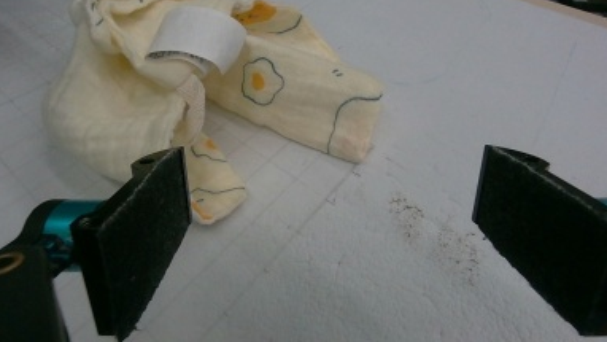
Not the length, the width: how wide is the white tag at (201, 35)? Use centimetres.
~2.7 cm
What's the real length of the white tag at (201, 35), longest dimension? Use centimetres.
~3.9 cm
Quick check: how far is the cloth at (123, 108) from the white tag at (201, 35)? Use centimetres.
~5.4 cm
